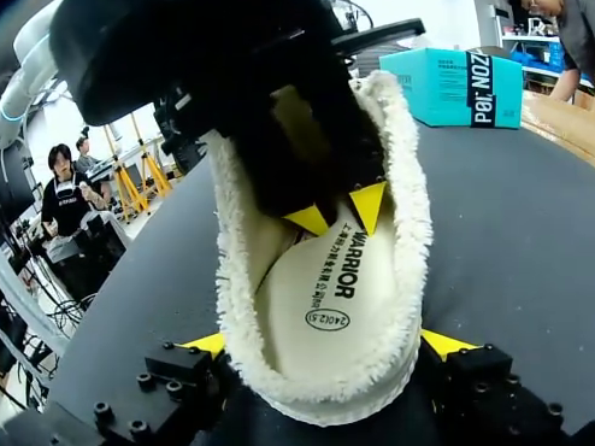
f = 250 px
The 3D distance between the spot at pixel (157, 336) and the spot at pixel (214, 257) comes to 7.8 centimeters.
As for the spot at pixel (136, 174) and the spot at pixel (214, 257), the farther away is the spot at pixel (136, 174).
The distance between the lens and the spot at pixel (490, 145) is 27.8 centimeters.
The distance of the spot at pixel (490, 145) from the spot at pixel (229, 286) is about 38.5 centimeters.
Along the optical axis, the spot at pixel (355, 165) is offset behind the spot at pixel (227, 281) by 2.8 centimeters.
